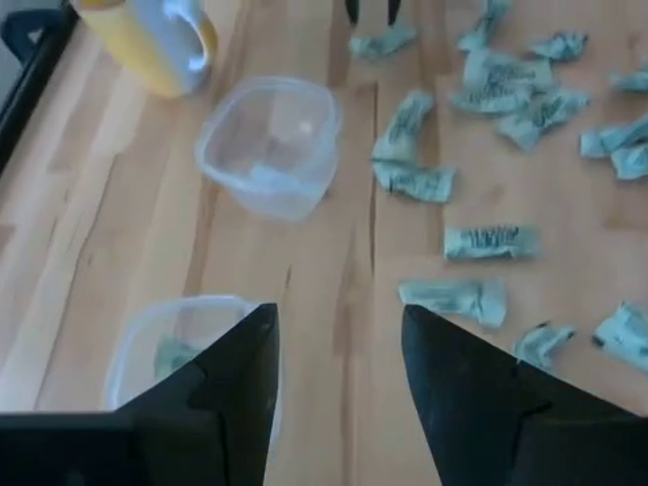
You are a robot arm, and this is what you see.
**Could you estimate how far the spot at x=284, y=390 is from the camera? Answer in a sentence.**
The spot at x=284, y=390 has a depth from the camera of 25.2 centimetres.

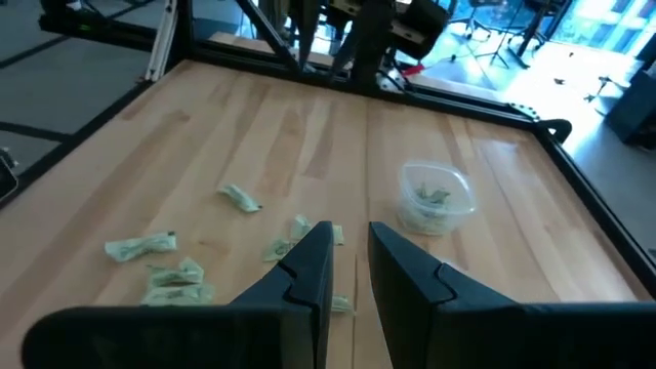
**Could you estimate how far the spot at x=596, y=163 is from the camera? Answer in a sentence.**
The spot at x=596, y=163 has a depth from the camera of 242.5 centimetres.

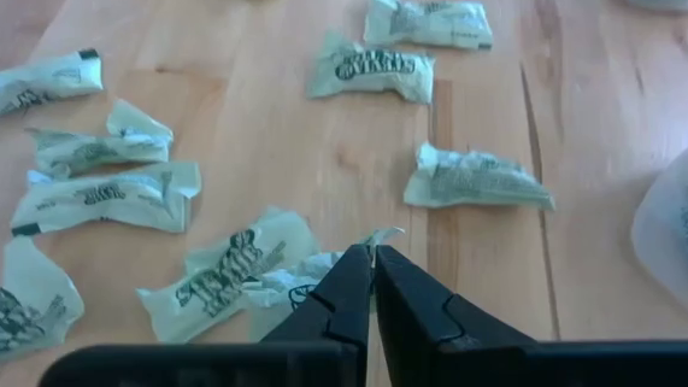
**Could you estimate how far the spot at x=599, y=30 is from the camera? Answer in a sentence.**
The spot at x=599, y=30 has a depth from the camera of 19.6 centimetres.

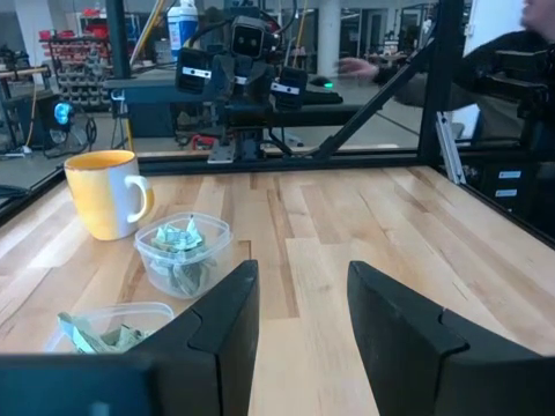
**Could you estimate how far the spot at x=327, y=153 is from the camera? Answer in a sentence.**
The spot at x=327, y=153 has a depth from the camera of 55.6 centimetres.

